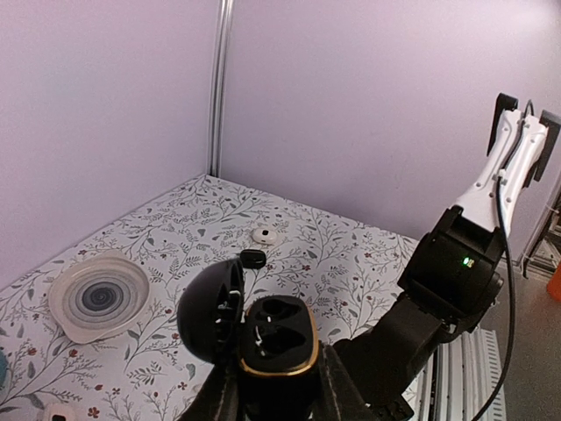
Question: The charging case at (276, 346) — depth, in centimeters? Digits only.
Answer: 7.7

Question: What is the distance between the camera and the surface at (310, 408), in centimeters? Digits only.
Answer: 6.4

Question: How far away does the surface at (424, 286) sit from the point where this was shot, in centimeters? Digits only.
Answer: 23.7

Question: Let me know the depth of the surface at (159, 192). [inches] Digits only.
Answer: 30.9

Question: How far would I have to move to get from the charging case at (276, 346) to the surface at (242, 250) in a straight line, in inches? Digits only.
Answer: 21.9

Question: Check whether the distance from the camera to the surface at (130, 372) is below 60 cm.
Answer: Yes

